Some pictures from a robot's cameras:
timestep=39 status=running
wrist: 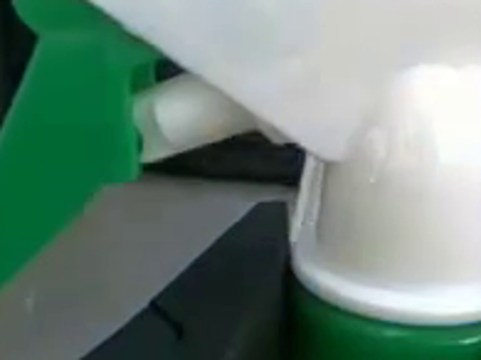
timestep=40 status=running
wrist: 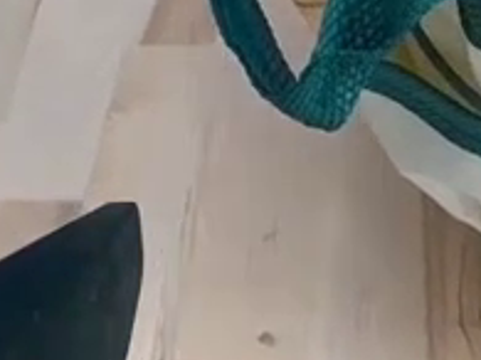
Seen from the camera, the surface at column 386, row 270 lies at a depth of 10.6 in.
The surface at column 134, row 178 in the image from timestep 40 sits 12.1 in from the camera.
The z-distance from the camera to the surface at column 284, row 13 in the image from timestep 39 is 3.3 in.
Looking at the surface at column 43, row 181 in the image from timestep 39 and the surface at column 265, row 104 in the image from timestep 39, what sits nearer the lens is the surface at column 265, row 104 in the image from timestep 39.
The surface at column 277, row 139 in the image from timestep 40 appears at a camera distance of 11.8 in.
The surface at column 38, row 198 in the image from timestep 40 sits 12.3 in from the camera.
